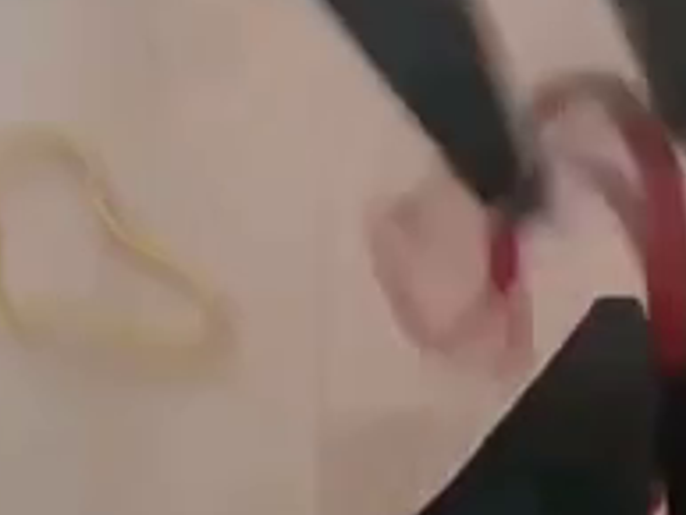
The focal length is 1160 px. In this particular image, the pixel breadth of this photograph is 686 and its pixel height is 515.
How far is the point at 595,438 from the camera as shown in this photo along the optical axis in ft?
0.245

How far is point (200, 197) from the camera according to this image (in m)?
0.312

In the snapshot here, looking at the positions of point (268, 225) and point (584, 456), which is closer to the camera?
point (584, 456)

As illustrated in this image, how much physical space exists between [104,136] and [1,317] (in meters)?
0.056

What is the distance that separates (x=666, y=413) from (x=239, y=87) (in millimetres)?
252

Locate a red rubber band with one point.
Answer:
[638,211]

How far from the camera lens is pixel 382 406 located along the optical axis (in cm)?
27.5

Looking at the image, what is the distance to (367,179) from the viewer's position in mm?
305

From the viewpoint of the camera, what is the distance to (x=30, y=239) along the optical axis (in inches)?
12.40

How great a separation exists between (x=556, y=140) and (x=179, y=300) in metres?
0.104

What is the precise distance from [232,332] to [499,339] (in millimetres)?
65

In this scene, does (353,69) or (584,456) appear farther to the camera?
(353,69)

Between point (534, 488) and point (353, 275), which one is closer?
point (534, 488)

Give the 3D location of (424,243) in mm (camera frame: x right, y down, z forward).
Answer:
(22, -4, 293)

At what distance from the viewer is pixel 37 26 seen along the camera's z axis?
13.76 inches

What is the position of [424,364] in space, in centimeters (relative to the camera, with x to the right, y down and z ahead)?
(2.0, 2.5, 27.8)

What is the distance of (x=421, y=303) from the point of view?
285mm

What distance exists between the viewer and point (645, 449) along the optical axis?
0.248 ft
